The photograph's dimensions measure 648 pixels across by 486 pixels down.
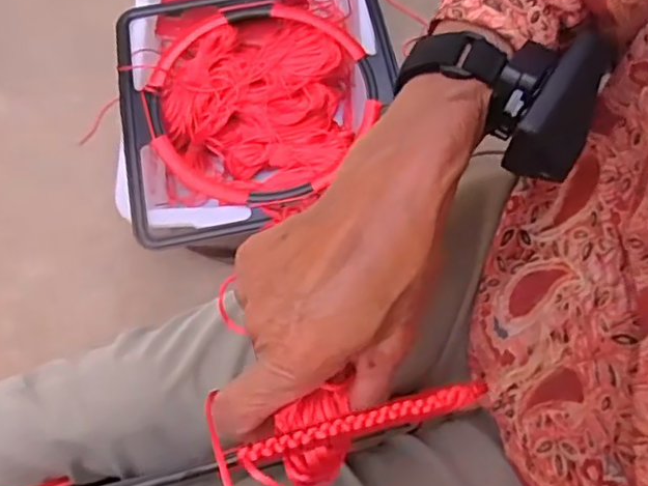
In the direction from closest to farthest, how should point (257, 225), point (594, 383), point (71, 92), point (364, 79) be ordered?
point (594, 383)
point (257, 225)
point (364, 79)
point (71, 92)

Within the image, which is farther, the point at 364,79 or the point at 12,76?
the point at 12,76

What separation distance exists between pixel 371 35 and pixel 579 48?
552 mm

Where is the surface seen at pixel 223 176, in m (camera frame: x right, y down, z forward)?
(-0.132, -0.088, 0.842)

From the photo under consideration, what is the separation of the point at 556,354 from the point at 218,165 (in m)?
0.58

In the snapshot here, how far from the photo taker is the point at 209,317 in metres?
0.44

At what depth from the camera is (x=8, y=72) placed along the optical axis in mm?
910

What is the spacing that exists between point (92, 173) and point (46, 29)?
0.848 ft

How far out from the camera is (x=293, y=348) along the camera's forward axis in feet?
0.84

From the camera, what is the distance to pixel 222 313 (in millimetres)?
437

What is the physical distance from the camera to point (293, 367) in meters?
0.26

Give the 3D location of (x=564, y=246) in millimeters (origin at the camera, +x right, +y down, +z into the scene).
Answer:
(137, 2, 355)

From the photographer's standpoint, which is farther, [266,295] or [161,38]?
[161,38]

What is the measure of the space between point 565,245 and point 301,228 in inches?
6.41

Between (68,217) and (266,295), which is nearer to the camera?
(266,295)

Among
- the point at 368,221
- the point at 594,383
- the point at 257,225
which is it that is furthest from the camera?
the point at 257,225

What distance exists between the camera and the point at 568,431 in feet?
1.13

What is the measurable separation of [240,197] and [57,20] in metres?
0.47

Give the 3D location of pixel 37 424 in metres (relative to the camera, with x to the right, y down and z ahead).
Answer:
(-0.191, 0.121, 0.448)

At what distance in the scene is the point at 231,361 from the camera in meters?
0.42

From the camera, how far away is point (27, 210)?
0.83 metres

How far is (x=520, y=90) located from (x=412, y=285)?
0.10m

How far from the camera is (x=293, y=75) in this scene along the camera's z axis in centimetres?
80.3
